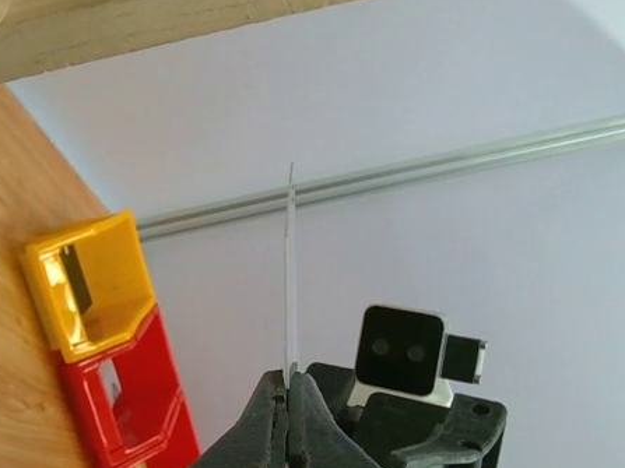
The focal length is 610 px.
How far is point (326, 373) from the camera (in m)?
0.273
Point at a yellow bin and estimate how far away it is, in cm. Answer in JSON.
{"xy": [85, 268], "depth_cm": 72.0}
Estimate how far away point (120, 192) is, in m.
0.895
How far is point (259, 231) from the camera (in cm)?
97.3
